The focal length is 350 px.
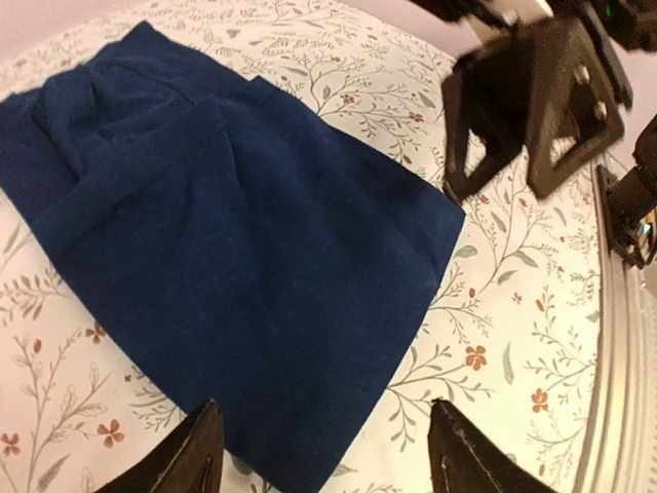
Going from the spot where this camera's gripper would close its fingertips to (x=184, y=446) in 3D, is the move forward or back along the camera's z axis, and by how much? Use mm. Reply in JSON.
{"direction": "back", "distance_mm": 27}

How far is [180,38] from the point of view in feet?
1.13

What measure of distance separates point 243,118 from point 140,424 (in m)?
0.22

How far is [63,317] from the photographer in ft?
0.51

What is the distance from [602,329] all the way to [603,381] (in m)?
0.05

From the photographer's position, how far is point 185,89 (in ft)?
0.89

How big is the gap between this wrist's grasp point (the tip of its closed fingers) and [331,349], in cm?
8.0

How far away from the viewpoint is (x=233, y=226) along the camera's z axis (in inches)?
7.69

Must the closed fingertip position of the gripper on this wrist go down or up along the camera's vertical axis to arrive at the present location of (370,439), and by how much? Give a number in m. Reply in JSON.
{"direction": "down", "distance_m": 0.051}

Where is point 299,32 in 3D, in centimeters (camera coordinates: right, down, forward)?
(-3.5, -27.9, 41.0)

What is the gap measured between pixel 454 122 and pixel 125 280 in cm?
19.1

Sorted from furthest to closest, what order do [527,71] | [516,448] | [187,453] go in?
1. [516,448]
2. [527,71]
3. [187,453]

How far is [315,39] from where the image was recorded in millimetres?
406

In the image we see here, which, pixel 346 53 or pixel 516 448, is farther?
pixel 346 53

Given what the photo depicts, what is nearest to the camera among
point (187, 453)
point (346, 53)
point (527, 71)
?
point (187, 453)

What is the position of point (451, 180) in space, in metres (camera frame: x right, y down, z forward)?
(0.062, -0.030, 0.164)

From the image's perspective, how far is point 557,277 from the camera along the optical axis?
0.873 feet

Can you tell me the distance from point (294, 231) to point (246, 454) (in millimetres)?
124

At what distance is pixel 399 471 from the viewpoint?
154 mm

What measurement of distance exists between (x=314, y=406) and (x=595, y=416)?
22.8 cm

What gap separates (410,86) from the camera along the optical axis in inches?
15.24

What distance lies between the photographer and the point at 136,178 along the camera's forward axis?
193mm

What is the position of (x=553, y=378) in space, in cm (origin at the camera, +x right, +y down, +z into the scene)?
(16.8, 10.0, 20.6)

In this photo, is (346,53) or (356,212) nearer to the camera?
(356,212)

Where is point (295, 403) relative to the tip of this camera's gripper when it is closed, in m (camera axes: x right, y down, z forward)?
(-0.015, 0.025, 0.062)

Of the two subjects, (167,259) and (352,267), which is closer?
(167,259)

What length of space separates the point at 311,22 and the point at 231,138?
1.084 ft
